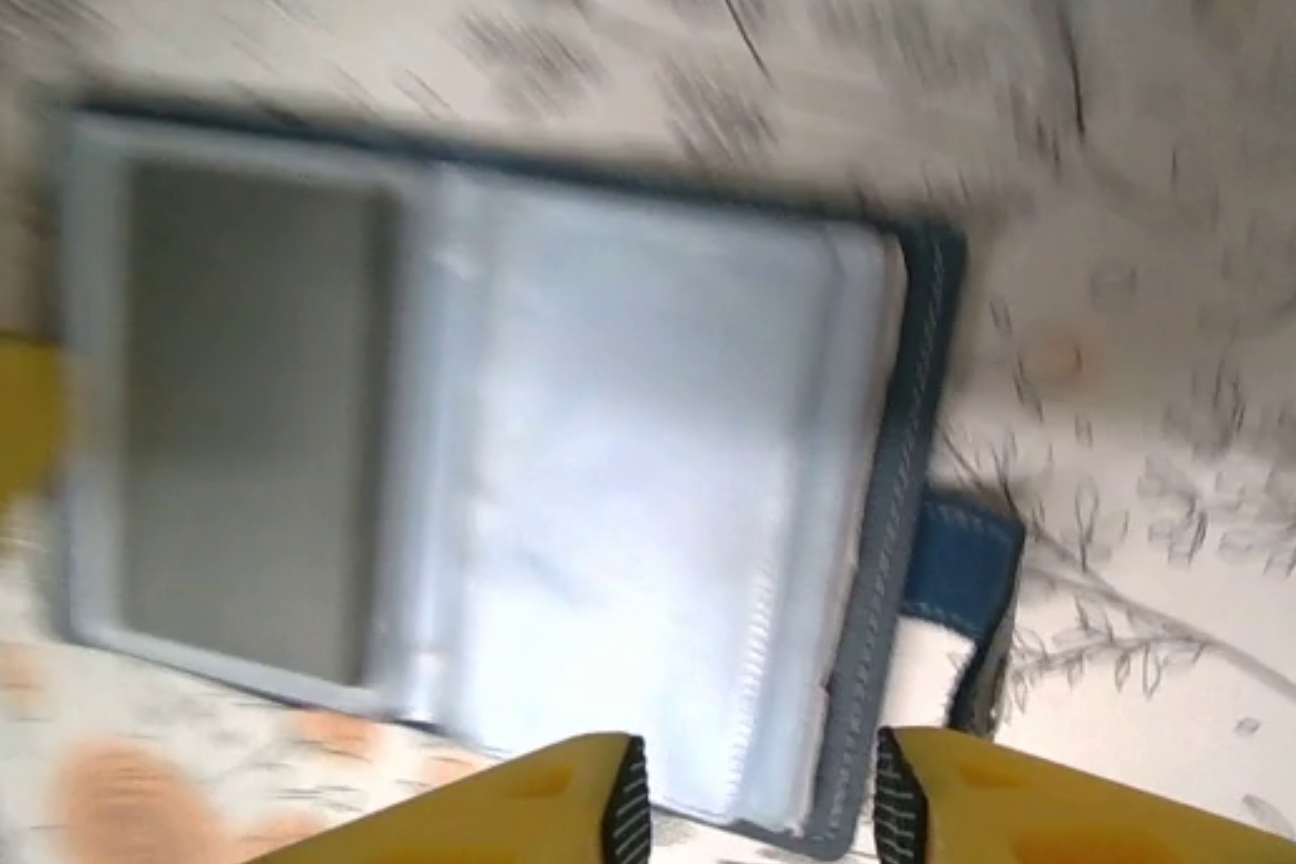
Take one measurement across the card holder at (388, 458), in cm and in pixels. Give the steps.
True size: about 10.2 cm
Edges: (430, 724), (525, 159)
Size in pixels = sqrt((525 - 430)^2 + (724 - 159)^2) = 573 px
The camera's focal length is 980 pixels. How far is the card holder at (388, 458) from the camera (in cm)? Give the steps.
Depth = focal length * true size / size in pixels = 980 * 10.2 / 573 = 17.4 cm
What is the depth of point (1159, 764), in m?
0.15
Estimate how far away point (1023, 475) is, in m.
0.15
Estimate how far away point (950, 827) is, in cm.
6.9
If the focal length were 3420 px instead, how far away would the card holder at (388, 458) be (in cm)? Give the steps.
Depth = focal length * true size / size in pixels = 3420 * 10.2 / 573 = 60.9 cm
